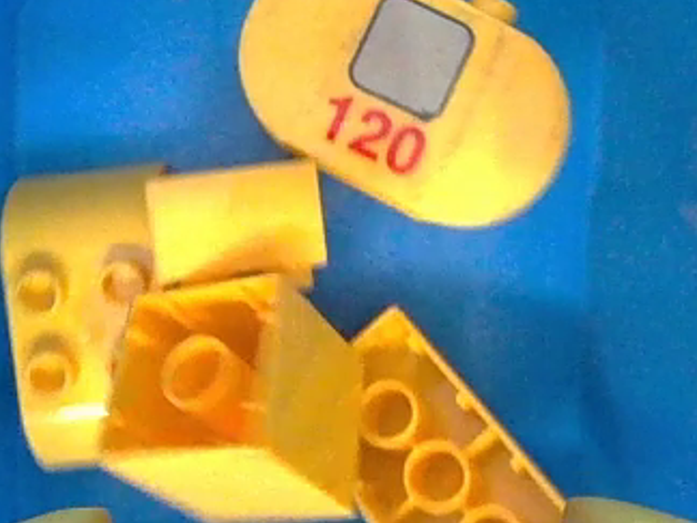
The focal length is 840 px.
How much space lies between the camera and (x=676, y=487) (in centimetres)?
14.6

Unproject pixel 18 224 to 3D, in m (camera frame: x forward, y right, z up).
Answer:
(0.163, -0.065, 0.007)

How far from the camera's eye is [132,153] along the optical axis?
181 millimetres

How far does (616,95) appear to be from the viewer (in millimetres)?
174

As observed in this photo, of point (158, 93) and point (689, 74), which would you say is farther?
point (158, 93)

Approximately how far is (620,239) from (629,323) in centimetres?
1.7

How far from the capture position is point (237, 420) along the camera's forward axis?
128 millimetres

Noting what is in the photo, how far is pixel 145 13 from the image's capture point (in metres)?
0.179

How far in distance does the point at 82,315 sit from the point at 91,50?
0.060 metres

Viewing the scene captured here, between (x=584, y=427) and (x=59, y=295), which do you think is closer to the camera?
(x=59, y=295)

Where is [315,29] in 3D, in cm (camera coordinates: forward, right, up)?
(15.1, -0.6, 4.2)

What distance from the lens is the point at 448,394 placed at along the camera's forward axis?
0.168 meters

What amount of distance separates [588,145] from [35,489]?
142 mm

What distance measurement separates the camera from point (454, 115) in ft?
0.501

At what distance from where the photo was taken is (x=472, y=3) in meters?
0.157

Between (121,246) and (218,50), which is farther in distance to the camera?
(218,50)

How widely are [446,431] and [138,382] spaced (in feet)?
0.209

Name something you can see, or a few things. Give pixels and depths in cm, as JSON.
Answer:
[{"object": "yellow bricks", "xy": [209, 379], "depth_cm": 12.9}]
